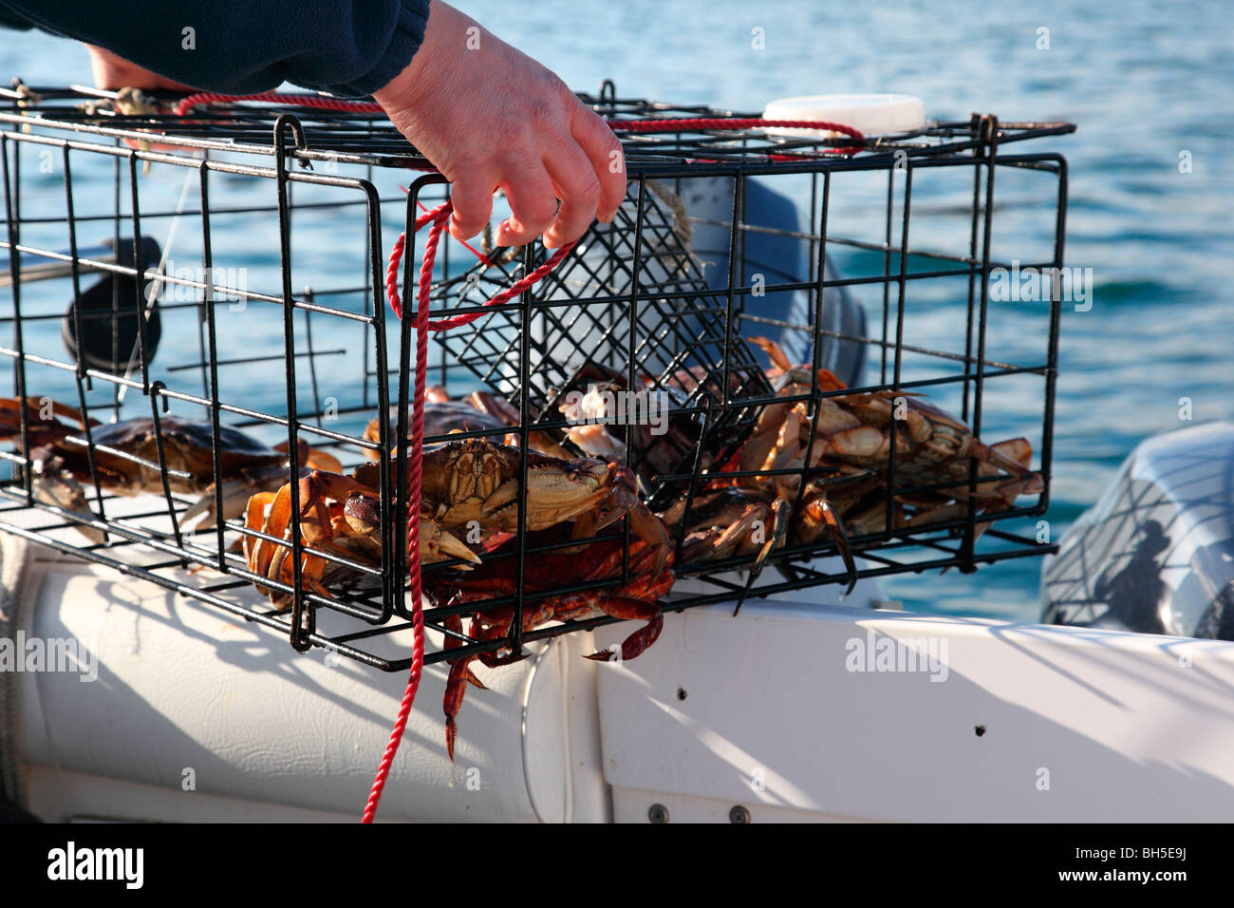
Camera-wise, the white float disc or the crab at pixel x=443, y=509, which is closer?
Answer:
The crab.
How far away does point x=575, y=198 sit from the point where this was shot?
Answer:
1.10m.
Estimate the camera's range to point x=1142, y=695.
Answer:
1.24m.
